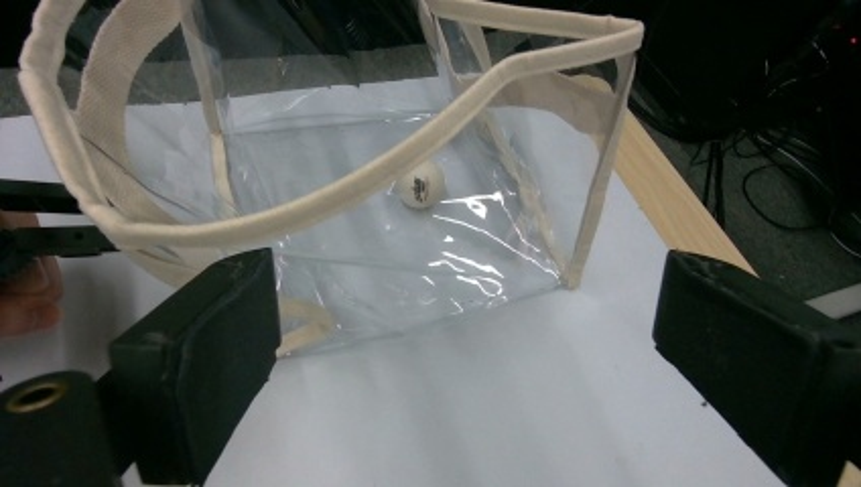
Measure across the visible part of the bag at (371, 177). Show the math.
Physical span ≈ 25.5 cm
Edge pixels: (61, 177), (608, 177)
Span in the image = 608 − 61 = 547 px
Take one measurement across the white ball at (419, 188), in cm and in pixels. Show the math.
Physical span ≈ 3.9 cm
Edge pixels: (403, 199), (443, 174)
Span in the image = √((443 − 403)² + (199 − 174)²) = 47 px
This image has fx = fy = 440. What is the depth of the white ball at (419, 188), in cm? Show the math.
Depth = focal length × physical span ÷ span in the image = 440 × 3.9 ÷ 47 = 36.5 cm
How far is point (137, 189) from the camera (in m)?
0.17
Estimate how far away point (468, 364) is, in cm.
30.4
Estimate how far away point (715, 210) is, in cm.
131.4
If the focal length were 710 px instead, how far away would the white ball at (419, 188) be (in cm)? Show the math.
Depth = focal length × physical span ÷ span in the image = 710 × 3.9 ÷ 47 = 58.9 cm
